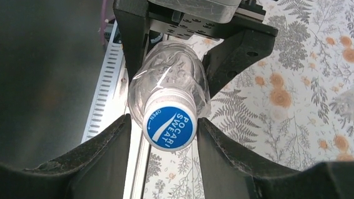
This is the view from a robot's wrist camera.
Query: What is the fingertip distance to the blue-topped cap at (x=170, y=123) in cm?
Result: Measured at the fingertips, my distance to the blue-topped cap at (x=170, y=123) is 2.0 cm.
